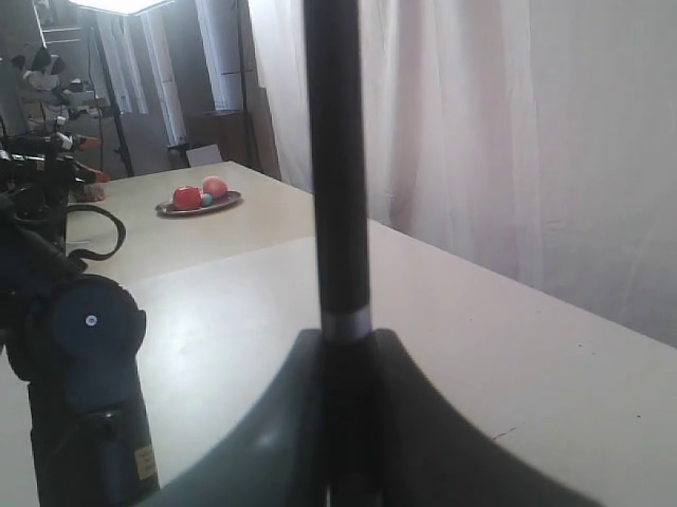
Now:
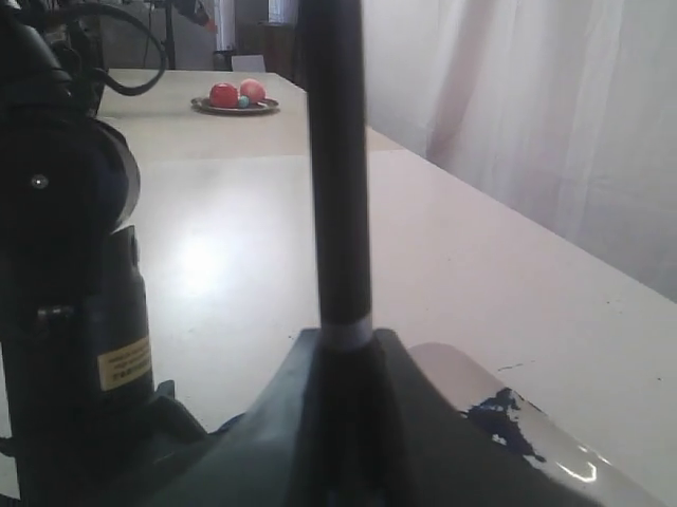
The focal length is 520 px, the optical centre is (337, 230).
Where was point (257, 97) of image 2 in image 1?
[220, 192]
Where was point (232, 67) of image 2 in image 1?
[188, 161]
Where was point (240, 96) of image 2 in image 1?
[203, 194]
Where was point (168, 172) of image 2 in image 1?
[147, 290]
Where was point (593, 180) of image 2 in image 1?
[544, 227]
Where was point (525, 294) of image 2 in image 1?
[505, 352]
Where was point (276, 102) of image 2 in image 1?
[239, 193]
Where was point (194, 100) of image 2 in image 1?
[158, 207]
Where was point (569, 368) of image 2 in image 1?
[558, 422]
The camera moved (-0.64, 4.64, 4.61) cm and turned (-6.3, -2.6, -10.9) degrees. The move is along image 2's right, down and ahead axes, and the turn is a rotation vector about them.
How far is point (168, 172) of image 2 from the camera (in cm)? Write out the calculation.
In image 1: (147, 290)
Lens distortion: small
Without the rotation = (147, 290) rotated by (6.3, 2.6, 10.9) degrees = (171, 198)
Parallax in y = 198 − 172 = 26 px
Pixels from centre = 198 − 230 = -32 px
Depth = (focal length × move down − pixels from centre × move ahead) / parallax = (520 × 4.64 − (-32) × 4.61) / 26 = (2412.8 − (-147.52)) / 26 = 2560.32 / 26 = 98.5 cm
